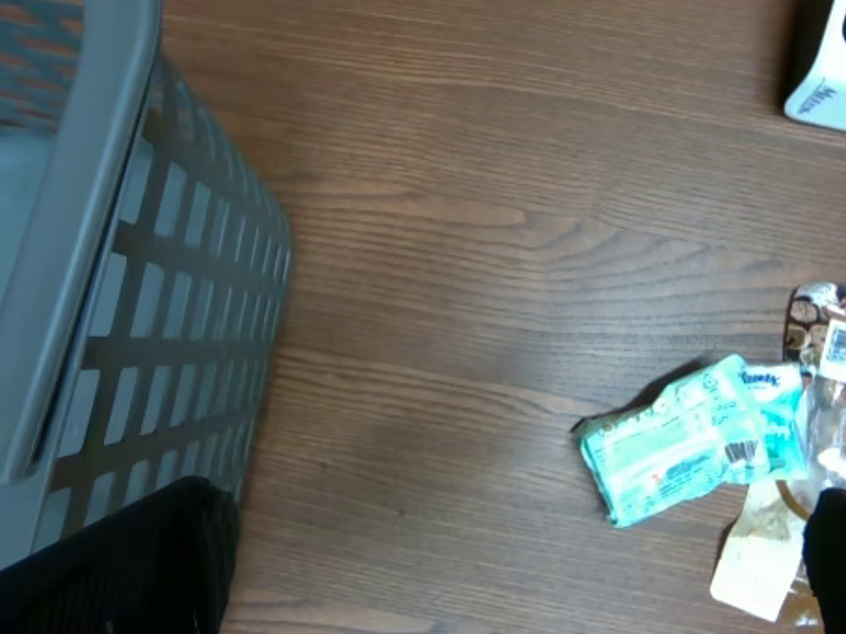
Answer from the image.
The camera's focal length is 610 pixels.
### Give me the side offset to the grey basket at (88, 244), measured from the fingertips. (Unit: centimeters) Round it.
Left: 10 cm.

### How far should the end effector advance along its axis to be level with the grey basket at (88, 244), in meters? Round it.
Around 0.07 m.

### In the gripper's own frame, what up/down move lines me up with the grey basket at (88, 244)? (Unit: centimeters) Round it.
Up: 2 cm.

